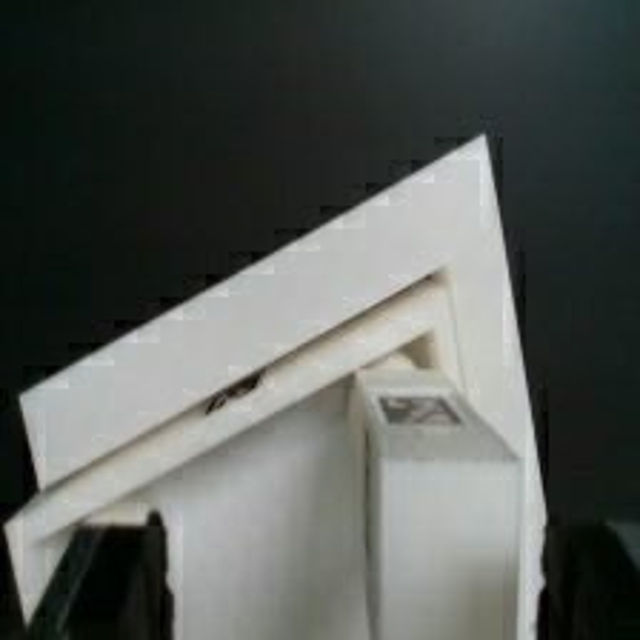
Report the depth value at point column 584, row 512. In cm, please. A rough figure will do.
19 cm.

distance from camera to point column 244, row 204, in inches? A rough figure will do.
7 in.

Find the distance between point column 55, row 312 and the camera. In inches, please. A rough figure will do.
7 in.

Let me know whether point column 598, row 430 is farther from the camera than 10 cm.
Yes.

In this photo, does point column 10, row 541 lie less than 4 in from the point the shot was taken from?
No.

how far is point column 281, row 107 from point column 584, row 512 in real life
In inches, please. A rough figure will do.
6 in.

